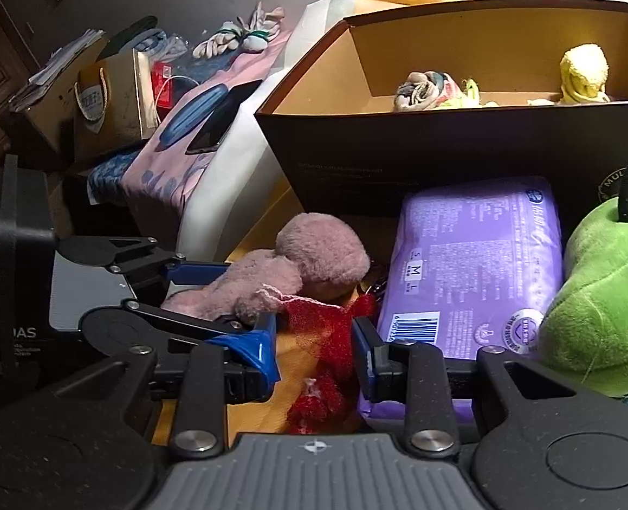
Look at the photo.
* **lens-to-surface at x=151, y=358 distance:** 9 cm.
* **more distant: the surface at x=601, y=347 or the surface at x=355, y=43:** The surface at x=355, y=43.
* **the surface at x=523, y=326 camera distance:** 16 cm.
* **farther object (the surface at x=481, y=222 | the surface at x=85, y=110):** The surface at x=85, y=110.
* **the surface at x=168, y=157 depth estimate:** 62 cm.
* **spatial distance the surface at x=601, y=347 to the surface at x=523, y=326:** 5 cm.
